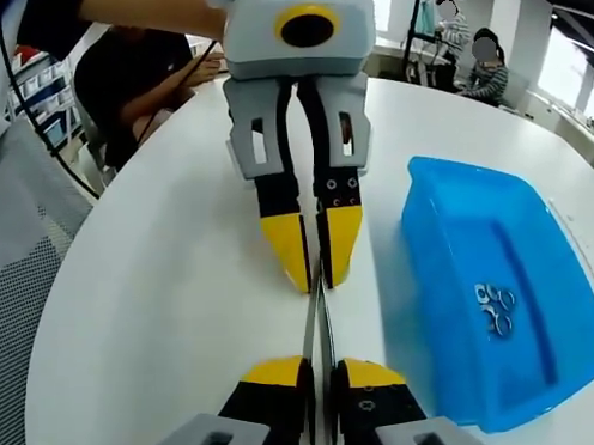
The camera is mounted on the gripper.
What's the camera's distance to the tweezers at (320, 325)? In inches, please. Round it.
~5 in
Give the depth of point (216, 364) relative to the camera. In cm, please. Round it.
~11 cm
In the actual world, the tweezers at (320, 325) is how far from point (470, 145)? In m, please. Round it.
~0.34 m
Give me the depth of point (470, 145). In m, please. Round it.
~0.29 m
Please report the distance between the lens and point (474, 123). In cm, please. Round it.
~37 cm
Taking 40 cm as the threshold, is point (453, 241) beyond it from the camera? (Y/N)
N
